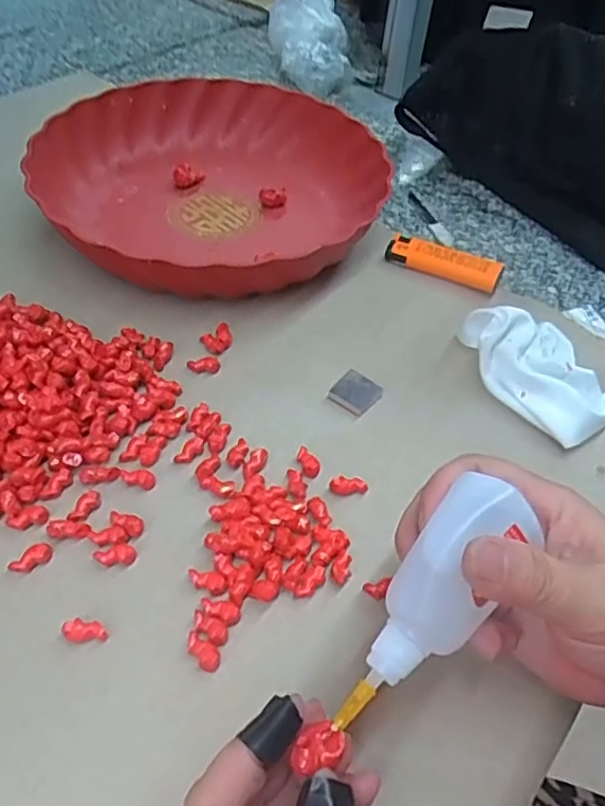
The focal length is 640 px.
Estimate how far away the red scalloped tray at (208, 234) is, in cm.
47.2
